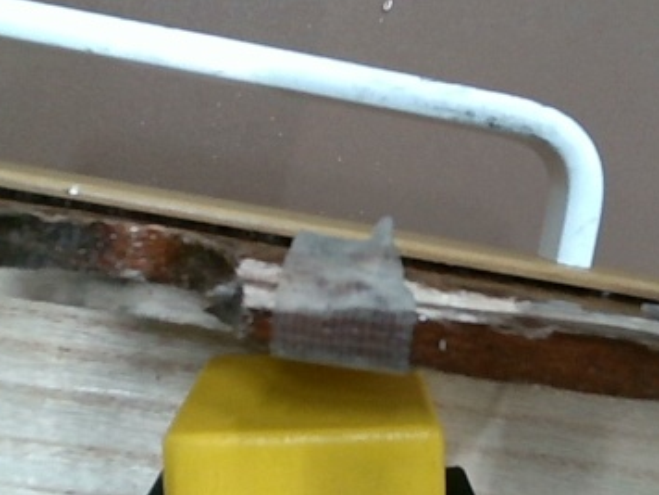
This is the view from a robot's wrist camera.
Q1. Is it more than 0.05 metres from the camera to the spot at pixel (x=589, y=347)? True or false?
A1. True

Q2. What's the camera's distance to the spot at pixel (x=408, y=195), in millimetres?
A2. 286 millimetres

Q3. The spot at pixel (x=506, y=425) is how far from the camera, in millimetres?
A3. 173 millimetres

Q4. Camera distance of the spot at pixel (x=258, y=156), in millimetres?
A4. 281 millimetres

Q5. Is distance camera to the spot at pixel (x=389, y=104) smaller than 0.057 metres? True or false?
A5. False

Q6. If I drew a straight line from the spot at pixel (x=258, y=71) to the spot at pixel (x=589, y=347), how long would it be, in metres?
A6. 0.075 metres

